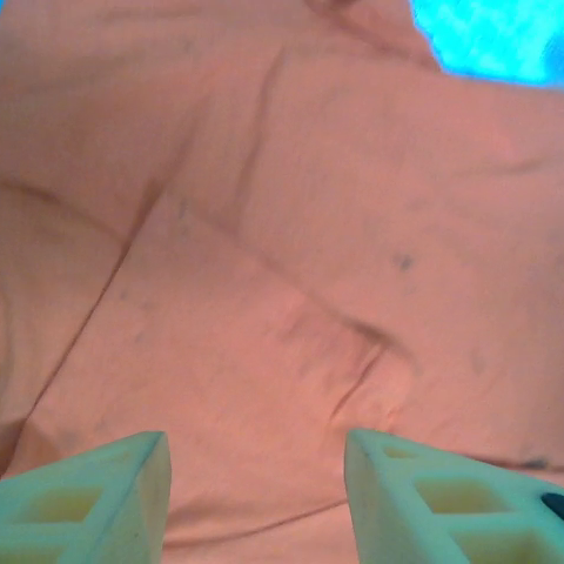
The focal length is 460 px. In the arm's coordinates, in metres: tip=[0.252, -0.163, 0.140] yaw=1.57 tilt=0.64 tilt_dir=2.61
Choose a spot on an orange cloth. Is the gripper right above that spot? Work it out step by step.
Orange cloth: pixel (252, 235)
Going straight down, the gripper lands at: (161, 381)
Gap right in the picture ~ 0.045 m
Gap up in the picture ~ 0.069 m
Picture right, in the arm's axes = (cos(yaw), sin(yaw)) = (cos(1.57), sin(1.57)) = (0.001, 1.000)
Picture up, in the arm's axes = (-sin(yaw), cos(yaw)) = (-1.000, 0.001)
Move = gap right * picture right + gap up * picture up = 0.045 * (0.001, 1.000) + 0.069 * (-1.000, 0.001) = (-0.069, 0.045) m
Target = tip + move = (0.252, -0.163) + (-0.069, 0.045) = (0.183, -0.118) m
Length of the move = sqrt((-0.069)**2 + 0.045**2) = 0.082 m
Lined up (within 0.02 m)? 0.082 >= 0.02, so no
